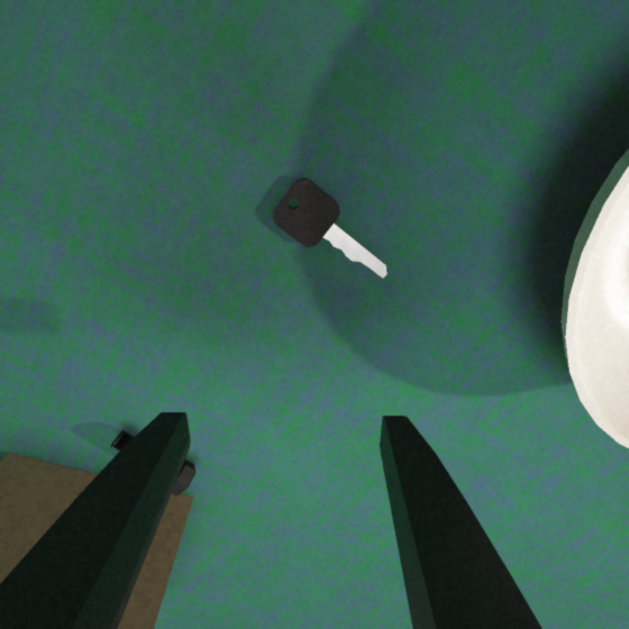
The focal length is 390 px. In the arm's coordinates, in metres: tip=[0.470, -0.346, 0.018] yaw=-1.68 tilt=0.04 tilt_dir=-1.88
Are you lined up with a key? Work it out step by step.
Key: pixel (320, 222)
Spot straight below the gripper: (290, 337)
Gap right in the image ≈ 0.013 m
Gap up in the image ≈ 0.055 m
Image right, in the arm's axes = (cos(yaw), sin(yaw)) = (cos(-1.68), sin(-1.68)) = (-0.109, -0.994)
Image up, in the arm's axes = (-sin(yaw), cos(yaw)) = (0.994, -0.109)
Move = gap right · image right + gap up · image up = 0.013 · (-0.109, -0.994) + 0.055 · (0.994, -0.109) = (0.053, -0.019) m
Target = tip + move = (0.470, -0.346) + (0.053, -0.019) = (0.523, -0.365) m
Length of the move = √(0.053² + (-0.019)²) = 0.056 m
Lined up (within 0.02 m)? 0.056 ≥ 0.02, so no
